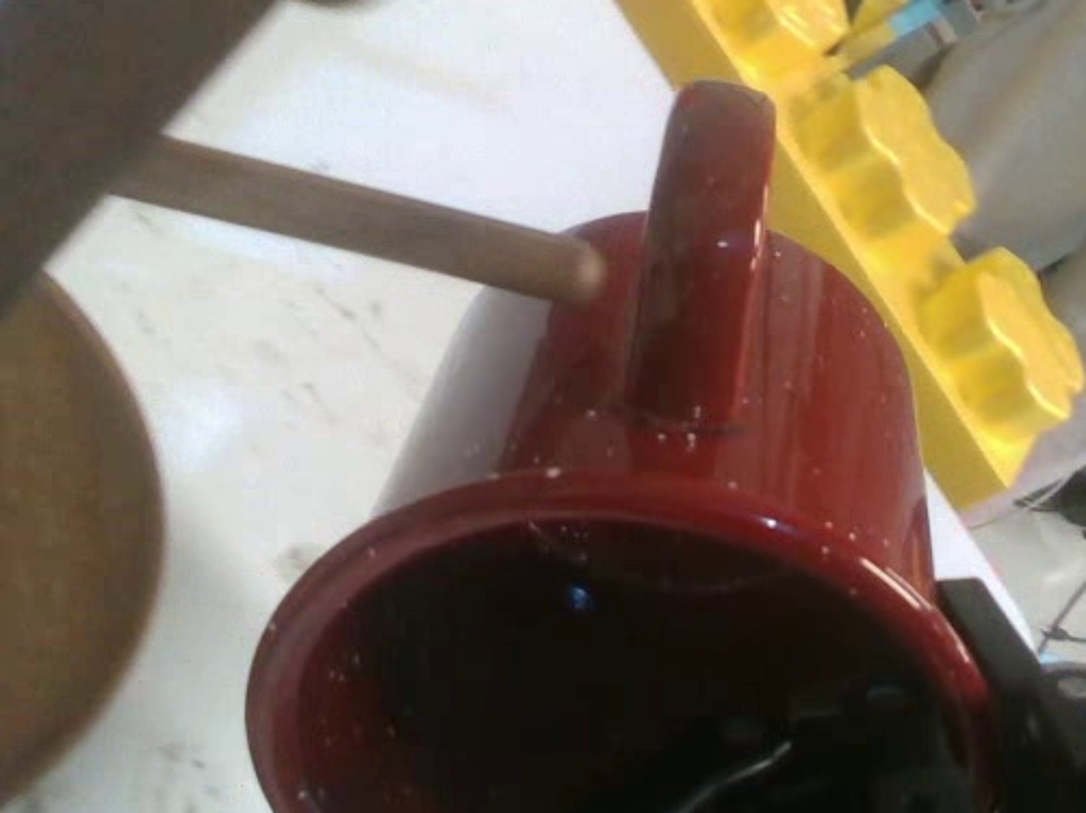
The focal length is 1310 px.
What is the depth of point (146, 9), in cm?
14.5
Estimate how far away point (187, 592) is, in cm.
30.4
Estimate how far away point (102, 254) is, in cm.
32.6
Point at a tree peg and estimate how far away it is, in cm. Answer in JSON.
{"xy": [358, 213], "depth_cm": 18.0}
